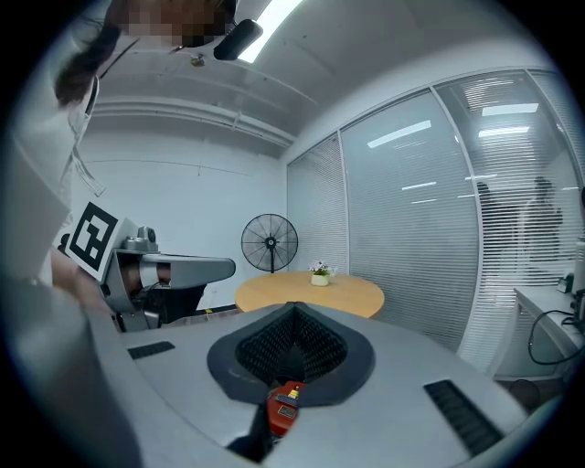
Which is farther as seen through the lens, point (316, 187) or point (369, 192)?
point (316, 187)

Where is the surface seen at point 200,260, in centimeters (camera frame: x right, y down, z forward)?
(-9.7, 2.7, 12.4)

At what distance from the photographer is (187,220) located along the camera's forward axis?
156.2 cm

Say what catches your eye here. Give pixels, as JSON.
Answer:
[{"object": "vacuum", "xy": [286, 408]}]

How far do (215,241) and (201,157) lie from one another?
1275 millimetres

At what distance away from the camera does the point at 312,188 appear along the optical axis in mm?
1749

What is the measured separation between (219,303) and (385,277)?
7.005 feet

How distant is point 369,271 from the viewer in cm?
114.5

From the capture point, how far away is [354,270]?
1.272 metres

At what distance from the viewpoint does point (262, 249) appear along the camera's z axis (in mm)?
1835

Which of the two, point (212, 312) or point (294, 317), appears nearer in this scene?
point (294, 317)

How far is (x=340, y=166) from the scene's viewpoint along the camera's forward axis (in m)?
1.397

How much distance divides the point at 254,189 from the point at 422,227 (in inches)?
85.10

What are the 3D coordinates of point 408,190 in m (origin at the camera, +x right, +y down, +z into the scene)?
(0.890, -0.350, 0.882)

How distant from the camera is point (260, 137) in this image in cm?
189.0

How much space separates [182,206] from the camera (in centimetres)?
152.4

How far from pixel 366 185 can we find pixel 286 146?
1.673 m

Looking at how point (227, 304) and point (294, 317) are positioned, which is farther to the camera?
point (227, 304)
